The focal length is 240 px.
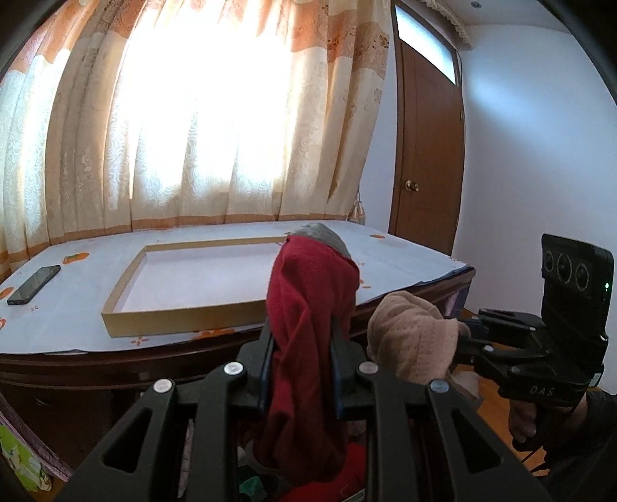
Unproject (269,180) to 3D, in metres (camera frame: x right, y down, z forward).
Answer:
(-0.110, -0.270, 0.738)

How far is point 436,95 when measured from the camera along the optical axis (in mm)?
1063

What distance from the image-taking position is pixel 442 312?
1.797 feet

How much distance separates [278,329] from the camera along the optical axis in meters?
0.10

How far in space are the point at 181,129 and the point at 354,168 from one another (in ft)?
2.09

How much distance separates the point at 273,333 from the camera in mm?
101

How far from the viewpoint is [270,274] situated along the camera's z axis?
1.188ft

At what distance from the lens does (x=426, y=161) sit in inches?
45.52

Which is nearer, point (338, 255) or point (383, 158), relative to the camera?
point (338, 255)

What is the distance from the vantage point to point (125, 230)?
556mm

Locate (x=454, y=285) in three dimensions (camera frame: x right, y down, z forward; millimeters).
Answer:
(340, 52, 450)

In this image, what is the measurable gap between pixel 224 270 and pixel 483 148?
6.410 ft

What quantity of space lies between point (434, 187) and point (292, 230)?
1.10 metres

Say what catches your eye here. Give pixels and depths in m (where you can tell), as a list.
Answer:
- phone [34,285]
- brown door [428,162]: 1.166 m
- papered table [58,328]
- shallow tray [185,321]: 0.203 m

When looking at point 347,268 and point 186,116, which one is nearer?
point 347,268

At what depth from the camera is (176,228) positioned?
639 mm

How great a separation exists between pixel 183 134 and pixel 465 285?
87.0cm

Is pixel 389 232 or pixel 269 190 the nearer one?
pixel 269 190
